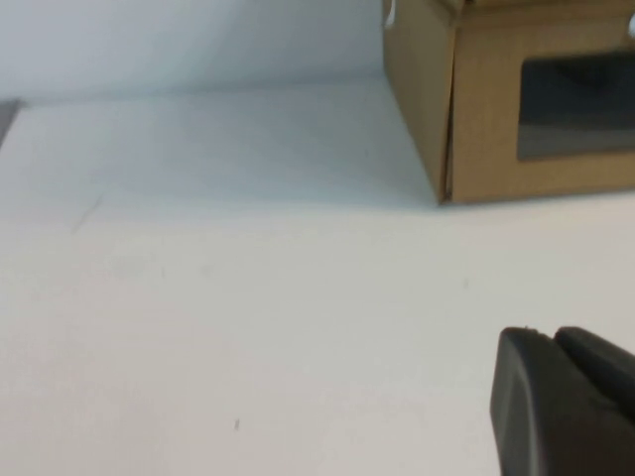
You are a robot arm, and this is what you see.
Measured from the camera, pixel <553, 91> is 16.6 in away.
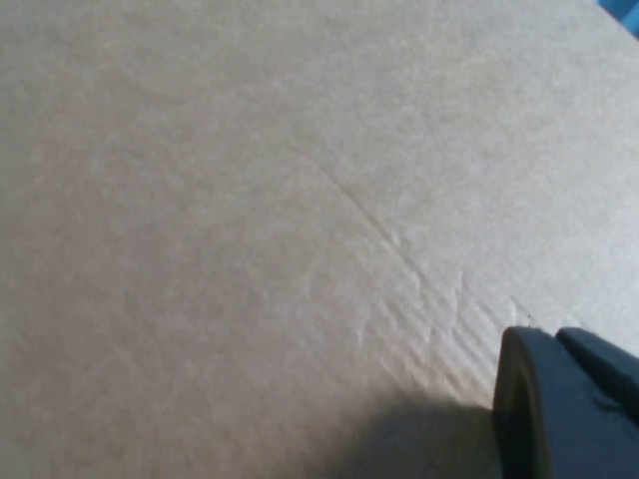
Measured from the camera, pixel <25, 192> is 4.6 in away.
